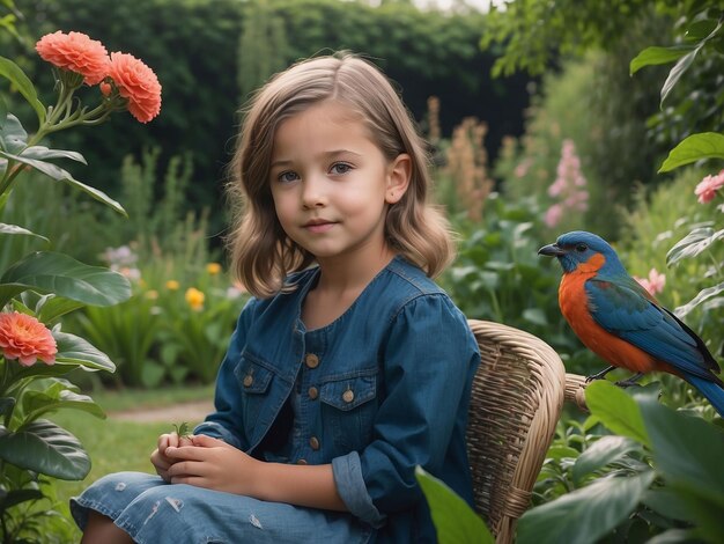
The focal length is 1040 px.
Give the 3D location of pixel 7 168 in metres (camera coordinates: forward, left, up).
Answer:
(2.09, 0.72, 0.21)

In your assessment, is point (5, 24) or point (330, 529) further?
point (5, 24)

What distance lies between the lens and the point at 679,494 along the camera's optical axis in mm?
1082

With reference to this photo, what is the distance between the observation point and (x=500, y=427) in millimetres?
2184

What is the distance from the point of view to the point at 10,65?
202 centimetres

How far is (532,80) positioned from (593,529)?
40.4ft

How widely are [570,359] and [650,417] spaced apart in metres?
3.00

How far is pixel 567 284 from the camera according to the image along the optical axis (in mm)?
2135

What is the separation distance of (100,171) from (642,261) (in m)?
6.29

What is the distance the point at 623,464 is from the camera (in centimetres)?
179

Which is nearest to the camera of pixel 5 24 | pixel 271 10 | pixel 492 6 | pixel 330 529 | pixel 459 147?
pixel 330 529

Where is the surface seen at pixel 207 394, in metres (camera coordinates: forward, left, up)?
(5.84, 0.87, -0.69)

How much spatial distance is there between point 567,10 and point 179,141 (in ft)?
22.1

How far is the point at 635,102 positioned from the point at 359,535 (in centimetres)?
677

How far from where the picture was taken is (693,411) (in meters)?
2.28

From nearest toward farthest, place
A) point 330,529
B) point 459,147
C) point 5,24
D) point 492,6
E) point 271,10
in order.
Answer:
point 330,529 < point 5,24 < point 492,6 < point 459,147 < point 271,10

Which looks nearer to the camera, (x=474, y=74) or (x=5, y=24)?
(x=5, y=24)

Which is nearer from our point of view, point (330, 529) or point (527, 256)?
point (330, 529)

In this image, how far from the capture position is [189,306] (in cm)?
641

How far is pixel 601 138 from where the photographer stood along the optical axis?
8805 millimetres

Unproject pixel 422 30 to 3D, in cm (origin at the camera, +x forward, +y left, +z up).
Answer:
(1174, -69, 273)

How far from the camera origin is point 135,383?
6.12 meters

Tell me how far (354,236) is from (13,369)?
769mm
